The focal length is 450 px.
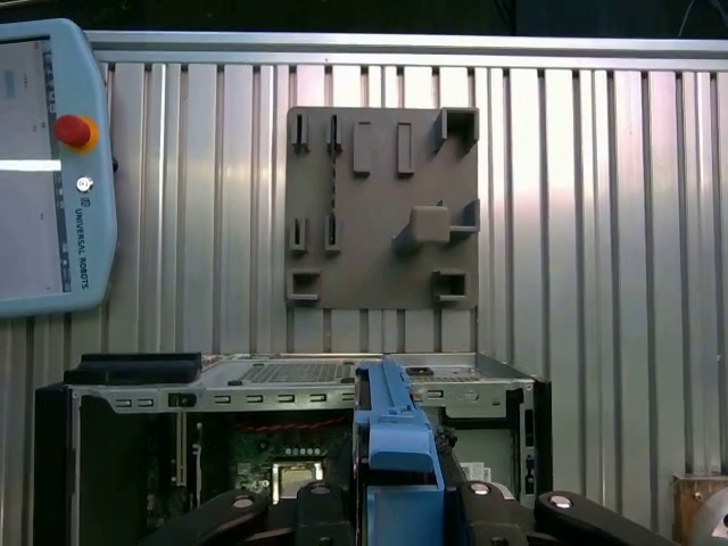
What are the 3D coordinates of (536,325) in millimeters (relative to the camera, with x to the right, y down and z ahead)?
(188, 52, 490)

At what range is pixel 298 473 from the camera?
1.504 ft

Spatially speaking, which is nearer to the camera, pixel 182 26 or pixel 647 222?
pixel 647 222

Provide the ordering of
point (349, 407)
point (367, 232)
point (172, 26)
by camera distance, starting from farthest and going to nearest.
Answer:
point (172, 26) > point (367, 232) > point (349, 407)

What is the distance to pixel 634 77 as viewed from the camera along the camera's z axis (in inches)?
19.79

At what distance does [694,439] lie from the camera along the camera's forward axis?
0.492 meters

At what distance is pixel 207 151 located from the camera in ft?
1.589

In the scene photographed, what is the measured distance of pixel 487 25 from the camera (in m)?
1.323

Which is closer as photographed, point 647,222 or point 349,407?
point 349,407

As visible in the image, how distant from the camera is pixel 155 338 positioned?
47.4cm

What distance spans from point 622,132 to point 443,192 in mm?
219

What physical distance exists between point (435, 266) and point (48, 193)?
400mm

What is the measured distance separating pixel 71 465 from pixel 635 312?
21.43 inches

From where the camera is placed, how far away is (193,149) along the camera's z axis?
1.588 feet

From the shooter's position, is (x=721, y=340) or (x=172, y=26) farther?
(x=172, y=26)

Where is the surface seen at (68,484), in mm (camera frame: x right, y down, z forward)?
(-204, 142, 307)

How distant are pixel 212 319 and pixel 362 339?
16.1 cm

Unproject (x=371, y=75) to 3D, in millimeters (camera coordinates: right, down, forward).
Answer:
(8, -223, 493)

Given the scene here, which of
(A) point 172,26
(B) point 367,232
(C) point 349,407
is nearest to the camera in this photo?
(C) point 349,407

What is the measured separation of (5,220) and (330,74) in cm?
36.7

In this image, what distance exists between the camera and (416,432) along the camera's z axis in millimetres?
129

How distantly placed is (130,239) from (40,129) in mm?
135

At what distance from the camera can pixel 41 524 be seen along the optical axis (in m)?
0.302
